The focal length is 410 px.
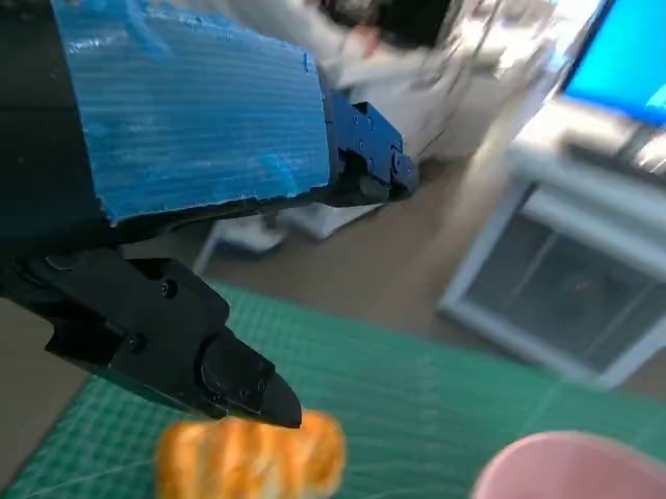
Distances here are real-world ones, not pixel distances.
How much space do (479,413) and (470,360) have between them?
0.06 m

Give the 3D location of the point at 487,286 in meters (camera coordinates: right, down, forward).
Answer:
(0.496, 0.109, 1.294)

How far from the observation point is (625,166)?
0.89 meters

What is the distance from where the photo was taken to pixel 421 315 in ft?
4.50

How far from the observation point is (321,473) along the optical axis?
0.24 meters

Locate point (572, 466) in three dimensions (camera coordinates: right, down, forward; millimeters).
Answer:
(142, 126, 238)

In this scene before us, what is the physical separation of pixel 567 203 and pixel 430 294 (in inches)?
23.11

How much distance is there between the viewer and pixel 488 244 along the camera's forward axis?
4.045 ft

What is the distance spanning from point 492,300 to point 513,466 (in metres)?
1.15

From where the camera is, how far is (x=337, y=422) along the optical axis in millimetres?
312

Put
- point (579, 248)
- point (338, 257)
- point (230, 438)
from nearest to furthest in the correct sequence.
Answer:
point (230, 438)
point (579, 248)
point (338, 257)

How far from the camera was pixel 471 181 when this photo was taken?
246.5cm

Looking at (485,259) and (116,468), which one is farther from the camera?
(485,259)

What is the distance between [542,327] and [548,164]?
1.727 ft

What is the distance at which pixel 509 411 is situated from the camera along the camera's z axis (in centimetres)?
36.7

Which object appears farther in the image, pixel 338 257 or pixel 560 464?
pixel 338 257

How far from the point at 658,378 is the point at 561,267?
2.016 feet

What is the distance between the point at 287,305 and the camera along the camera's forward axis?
15.69 inches

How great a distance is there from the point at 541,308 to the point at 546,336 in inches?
3.75

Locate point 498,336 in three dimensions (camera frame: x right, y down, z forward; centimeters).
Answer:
(54.2, 27.3, 131.5)

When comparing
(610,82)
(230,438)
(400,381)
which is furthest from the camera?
(610,82)

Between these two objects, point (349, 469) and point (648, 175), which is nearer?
point (349, 469)

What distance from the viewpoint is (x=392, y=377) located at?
36.3 centimetres
